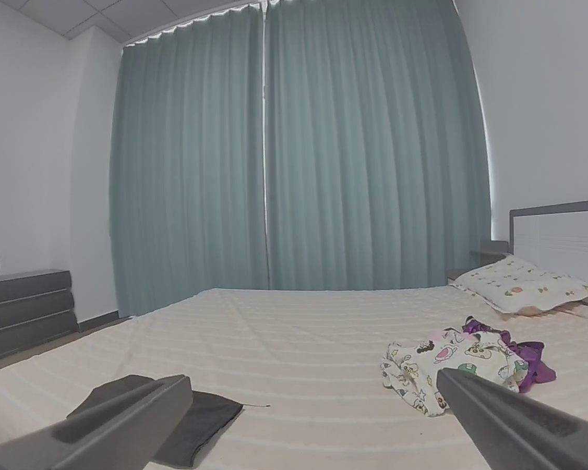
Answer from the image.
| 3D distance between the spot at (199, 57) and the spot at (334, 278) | 2.3 meters |
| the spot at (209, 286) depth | 2.2 meters |
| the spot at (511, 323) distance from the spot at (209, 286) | 2.1 meters |
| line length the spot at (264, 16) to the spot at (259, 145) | 1.2 meters |
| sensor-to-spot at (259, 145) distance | 2.1 meters |
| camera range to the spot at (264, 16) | 2.0 meters |
